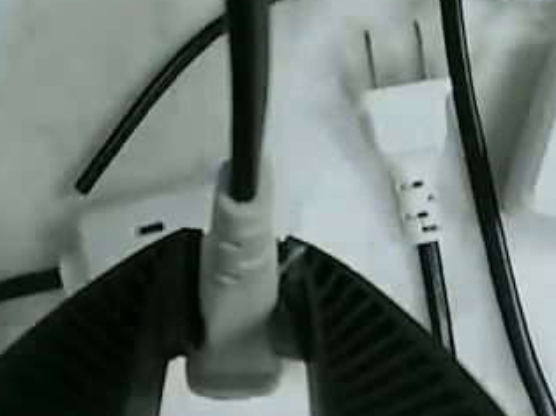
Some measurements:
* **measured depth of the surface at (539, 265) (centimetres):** 20.2
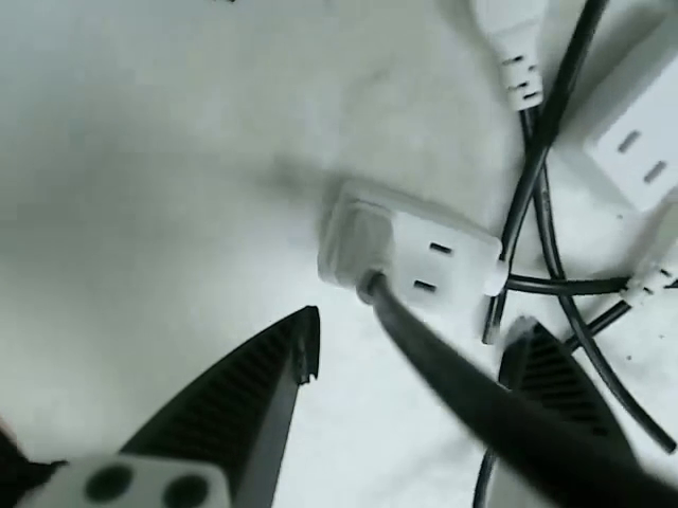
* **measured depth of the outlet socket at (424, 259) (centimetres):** 14.5
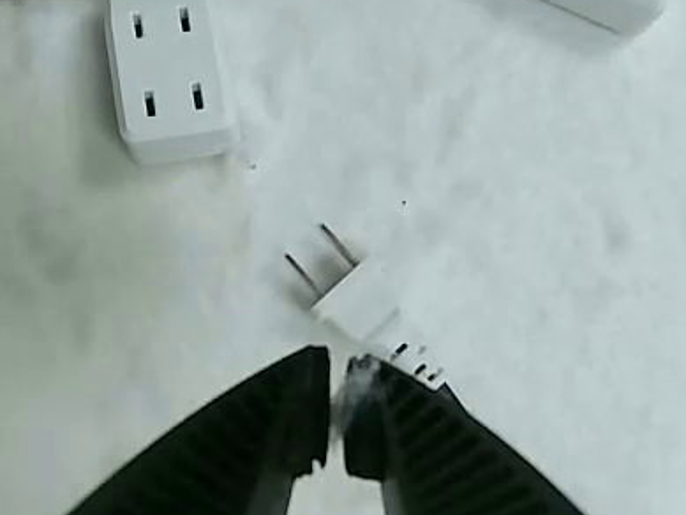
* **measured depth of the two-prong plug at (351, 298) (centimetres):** 21.1
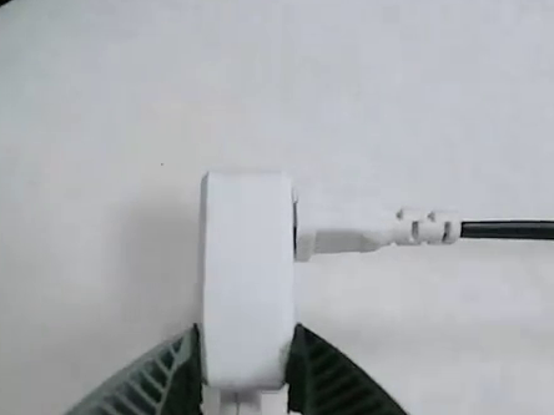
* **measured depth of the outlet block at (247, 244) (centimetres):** 12.4
